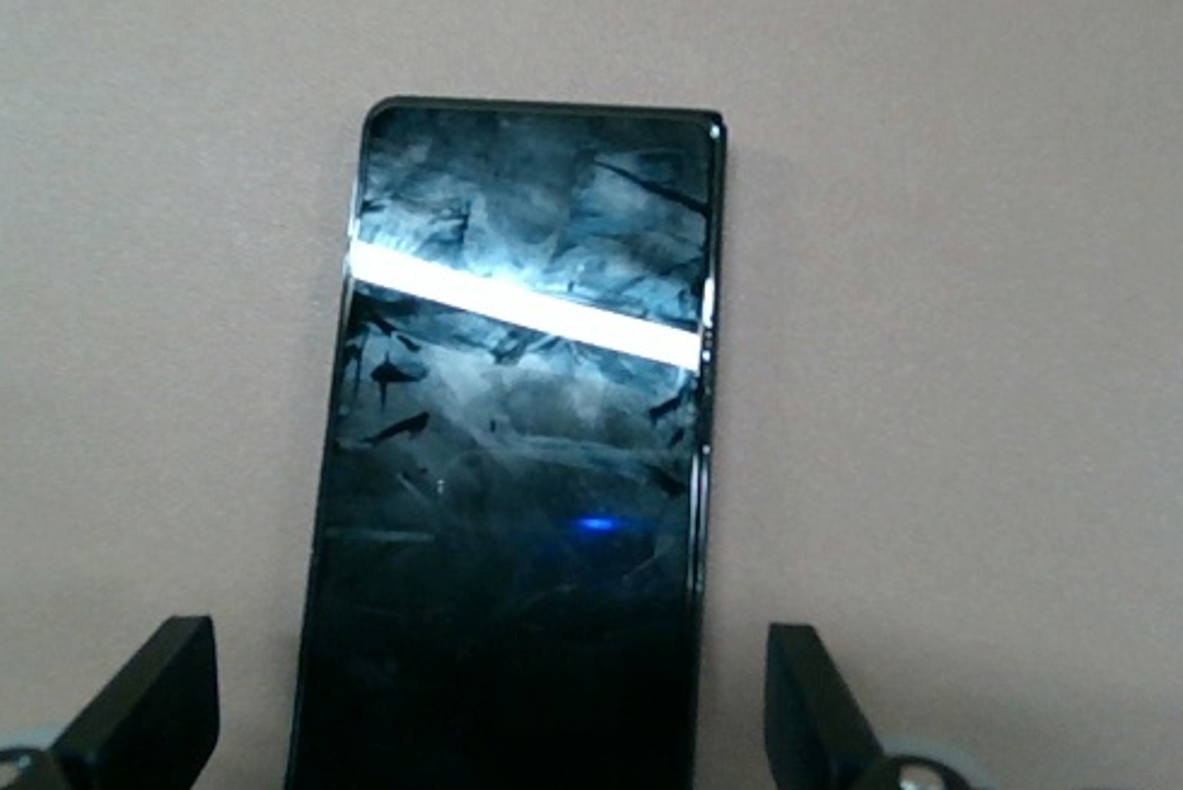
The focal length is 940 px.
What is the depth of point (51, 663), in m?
0.181
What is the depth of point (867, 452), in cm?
18.0
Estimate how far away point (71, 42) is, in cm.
20.3
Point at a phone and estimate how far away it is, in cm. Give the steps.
Pixel: (493, 713)
Edge pixels: (323, 486), (706, 509)
Apparent size = √((706 − 323)² + (509 − 486)²) = 384 px
Physical size ≈ 6.9 cm
Distance = focal length × physical size ÷ apparent size = 940 × 6.9 ÷ 384 = 16.9 cm
